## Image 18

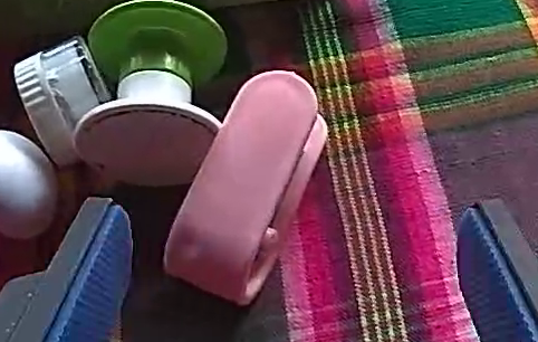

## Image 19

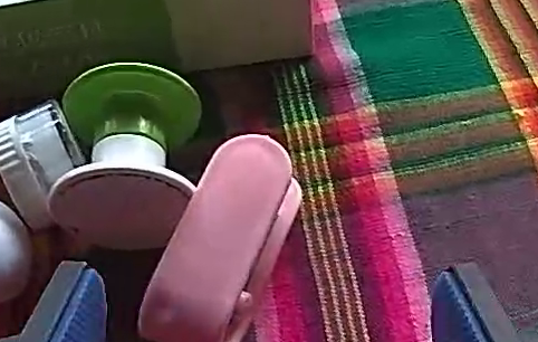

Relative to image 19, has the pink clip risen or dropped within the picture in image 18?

risen

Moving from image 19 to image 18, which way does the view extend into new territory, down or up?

down

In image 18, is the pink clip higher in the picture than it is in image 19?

yes

